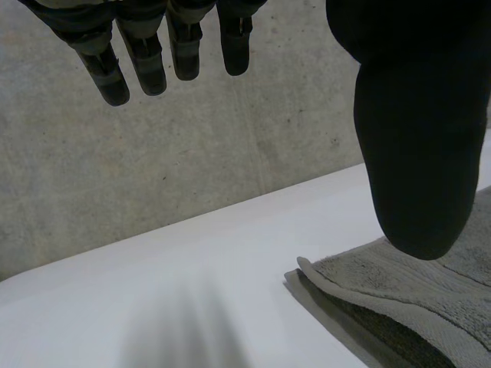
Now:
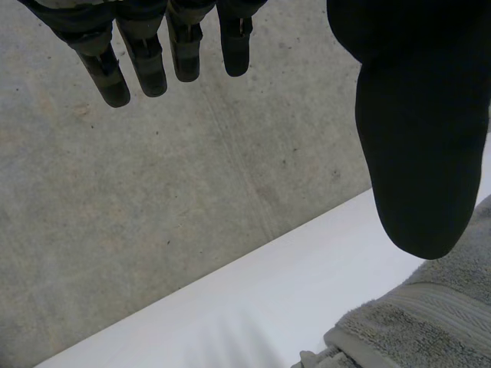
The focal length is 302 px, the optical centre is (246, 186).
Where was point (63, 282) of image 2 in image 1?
[55, 198]
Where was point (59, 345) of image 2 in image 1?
[44, 258]
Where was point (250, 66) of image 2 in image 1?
[272, 17]
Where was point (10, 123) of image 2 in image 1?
[19, 25]
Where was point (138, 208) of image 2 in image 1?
[139, 139]
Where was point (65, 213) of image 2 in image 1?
[66, 130]
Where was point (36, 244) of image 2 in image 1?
[32, 155]
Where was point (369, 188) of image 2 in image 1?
[364, 162]
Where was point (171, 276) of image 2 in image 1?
[162, 211]
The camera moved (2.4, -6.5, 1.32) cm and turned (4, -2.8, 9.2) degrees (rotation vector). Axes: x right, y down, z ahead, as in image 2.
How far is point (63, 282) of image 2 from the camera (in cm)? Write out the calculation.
In image 1: (55, 198)
Lens distortion: small
With the camera's turn undone = (55, 198) rotated by (-4, 2.8, -9.2) degrees = (79, 247)
Disparity in y = 247 − 282 = -35 px
Pixels from centre = 247 − 186 = 61 px
Depth = (focal length × move down − pixels from centre × move ahead) ÷ disparity = (302 × (-6.5) − 61 × 1.32) ÷ (-35) = (-1963 − 80.52) ÷ (-35) = -2043.52 ÷ (-35) = 58.4 cm
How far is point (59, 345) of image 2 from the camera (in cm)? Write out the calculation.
In image 1: (44, 258)
Lens distortion: small
With the camera's turn undone = (44, 258) rotated by (-4, 2.8, -9.2) degrees = (76, 308)
Disparity in y = 308 − 345 = -37 px
Pixels from centre = 308 − 186 = 122 px
Depth = (focal length × move down − pixels from centre × move ahead) ÷ disparity = (302 × (-6.5) − 122 × 1.32) ÷ (-37) = (-1963 − 161.04) ÷ (-37) = -2124.04 ÷ (-37) = 57.4 cm
